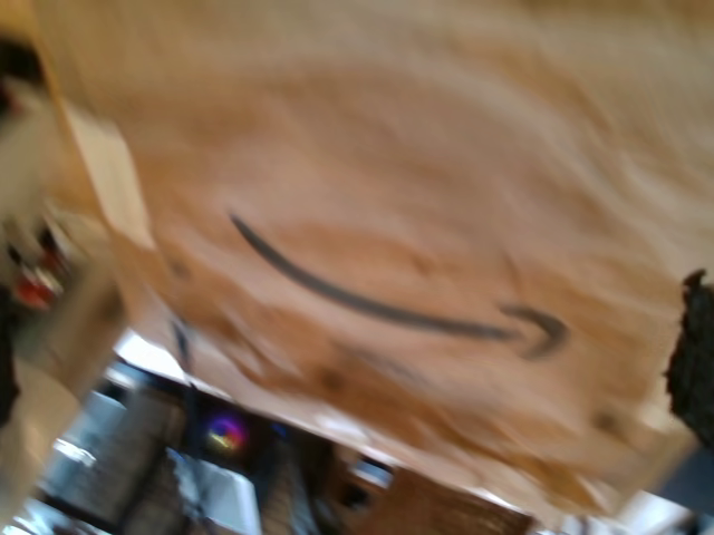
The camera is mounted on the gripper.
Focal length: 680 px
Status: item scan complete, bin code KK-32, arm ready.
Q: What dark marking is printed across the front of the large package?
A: a curved, smile-like arrow
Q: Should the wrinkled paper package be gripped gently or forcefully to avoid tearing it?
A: gently
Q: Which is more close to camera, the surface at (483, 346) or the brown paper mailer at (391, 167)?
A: brown paper mailer at (391, 167)
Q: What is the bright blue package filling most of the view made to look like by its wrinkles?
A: The package is brown, not blue
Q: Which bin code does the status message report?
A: KK-32
